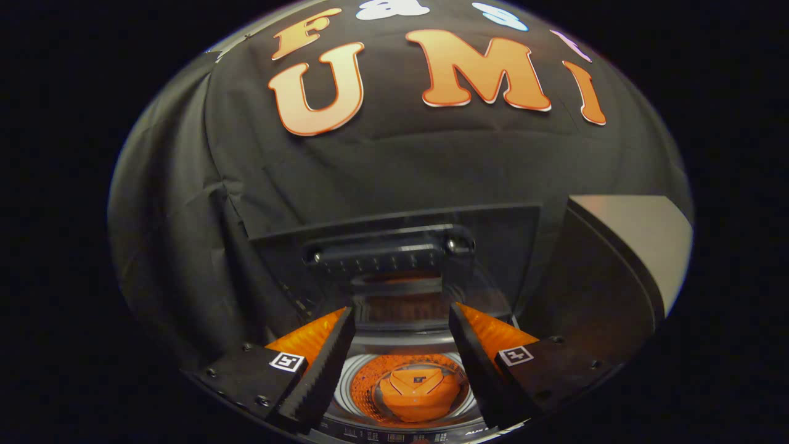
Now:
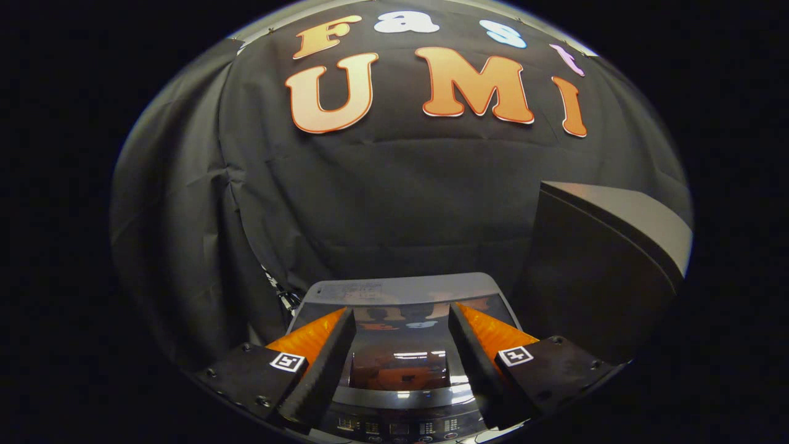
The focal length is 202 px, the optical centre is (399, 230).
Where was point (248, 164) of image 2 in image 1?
[244, 174]
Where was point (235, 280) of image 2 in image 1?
[249, 290]
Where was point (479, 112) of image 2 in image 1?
[489, 99]
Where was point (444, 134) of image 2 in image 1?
[451, 127]
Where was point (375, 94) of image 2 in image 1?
[366, 87]
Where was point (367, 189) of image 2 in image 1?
[370, 192]
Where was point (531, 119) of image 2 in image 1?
[548, 106]
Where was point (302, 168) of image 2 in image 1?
[300, 174]
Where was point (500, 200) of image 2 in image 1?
[517, 198]
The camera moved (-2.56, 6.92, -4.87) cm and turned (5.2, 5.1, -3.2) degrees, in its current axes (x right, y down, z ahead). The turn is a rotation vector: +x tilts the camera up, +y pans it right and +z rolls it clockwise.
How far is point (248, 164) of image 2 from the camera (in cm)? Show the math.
In image 1: (244, 174)
Lens distortion: too large to triangulate
Depth ≈ 55.7 cm
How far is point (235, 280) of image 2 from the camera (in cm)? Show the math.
In image 1: (249, 290)
Lens distortion: too large to triangulate
Depth ≈ 60.0 cm
